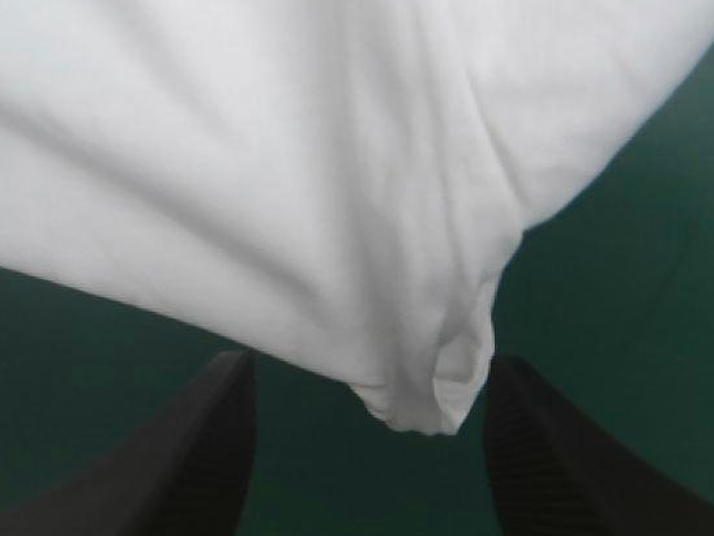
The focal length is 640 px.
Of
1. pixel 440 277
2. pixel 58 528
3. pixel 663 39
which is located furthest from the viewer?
pixel 440 277

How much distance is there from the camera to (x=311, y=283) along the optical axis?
151 millimetres

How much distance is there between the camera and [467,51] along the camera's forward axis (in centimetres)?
12.4

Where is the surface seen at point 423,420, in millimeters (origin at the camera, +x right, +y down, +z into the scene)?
(16, 37, 160)

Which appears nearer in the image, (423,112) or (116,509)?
(116,509)

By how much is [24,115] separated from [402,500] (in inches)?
5.56

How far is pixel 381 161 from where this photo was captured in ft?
0.448

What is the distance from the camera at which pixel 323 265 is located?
0.149m

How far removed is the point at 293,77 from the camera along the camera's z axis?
13.3cm

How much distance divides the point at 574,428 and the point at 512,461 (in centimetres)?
1.6

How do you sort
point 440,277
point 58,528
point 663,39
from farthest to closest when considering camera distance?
point 440,277
point 663,39
point 58,528

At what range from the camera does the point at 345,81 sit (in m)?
0.131

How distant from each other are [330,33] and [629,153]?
6.5 centimetres

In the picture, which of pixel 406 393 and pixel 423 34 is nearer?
pixel 423 34

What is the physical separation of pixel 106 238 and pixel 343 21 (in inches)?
3.11

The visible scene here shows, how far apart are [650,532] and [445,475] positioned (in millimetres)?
117

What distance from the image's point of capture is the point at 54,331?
7.08 inches

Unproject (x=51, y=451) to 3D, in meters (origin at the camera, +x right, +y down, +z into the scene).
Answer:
(-0.093, 0.056, 0.203)

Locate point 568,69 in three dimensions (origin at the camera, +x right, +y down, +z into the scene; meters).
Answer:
(0.041, -0.039, 0.124)

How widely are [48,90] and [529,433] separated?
12.0 cm

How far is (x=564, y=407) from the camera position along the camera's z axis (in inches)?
3.88

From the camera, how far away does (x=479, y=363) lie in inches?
5.93

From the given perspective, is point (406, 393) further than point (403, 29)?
Yes
